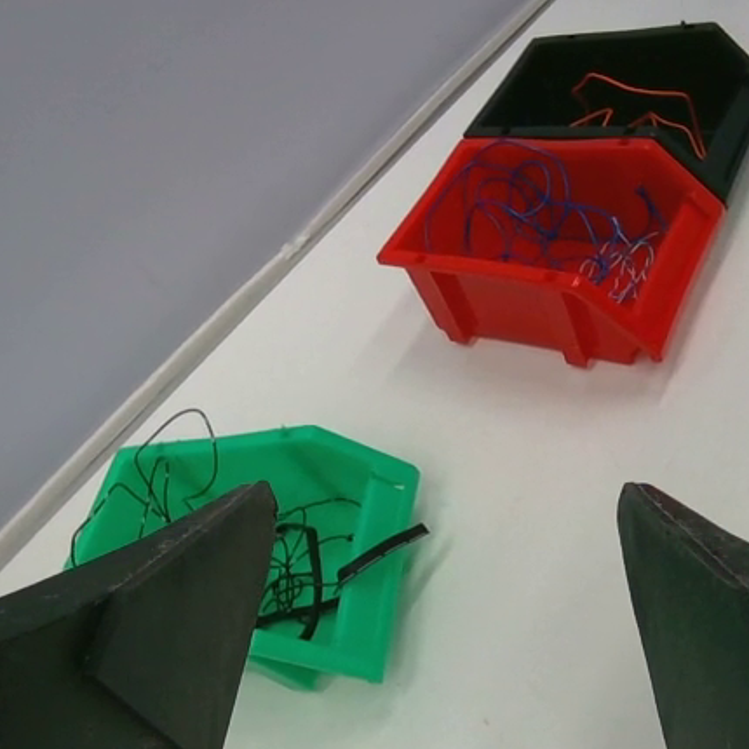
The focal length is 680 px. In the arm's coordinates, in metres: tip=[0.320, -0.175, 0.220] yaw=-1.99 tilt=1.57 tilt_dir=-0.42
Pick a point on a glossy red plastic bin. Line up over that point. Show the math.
Glossy red plastic bin: pixel (476, 296)
Spot straight below the gripper: (626, 730)
Error right in the image ~ -0.046 m
Error up in the image ~ 0.244 m
Image right, in the arm's axes = (cos(yaw), sin(yaw)) = (cos(-1.99), sin(-1.99)) = (-0.407, -0.913)
Image up, in the arm's axes = (-sin(yaw), cos(yaw)) = (0.913, -0.407)
Move = error right * image right + error up * image up = -0.046 * (-0.407, -0.913) + 0.244 * (0.913, -0.407) = (0.241, -0.057) m
Target = tip + move = (0.320, -0.175) + (0.241, -0.057) = (0.561, -0.232) m
Distance to move = sqrt(0.241**2 + (-0.057)**2) = 0.248 m
Already lined up (within 0.02 m)? 0.248 >= 0.02, so no
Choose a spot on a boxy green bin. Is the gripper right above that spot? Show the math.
Boxy green bin: pixel (310, 464)
Spot straight below the gripper: (626, 730)
Error right in the image ~ -0.146 m
Error up in the image ~ 0.142 m
Image right, in the arm's axes = (cos(yaw), sin(yaw)) = (cos(-1.99), sin(-1.99)) = (-0.407, -0.913)
Image up, in the arm's axes = (-sin(yaw), cos(yaw)) = (0.913, -0.407)
Move = error right * image right + error up * image up = -0.146 * (-0.407, -0.913) + 0.142 * (0.913, -0.407) = (0.189, 0.076) m
Target = tip + move = (0.320, -0.175) + (0.189, 0.076) = (0.509, -0.099) m
Distance to move = sqrt(0.189**2 + 0.076**2) = 0.204 m
Lined up (within 0.02 m)? 0.204 >= 0.02, so no
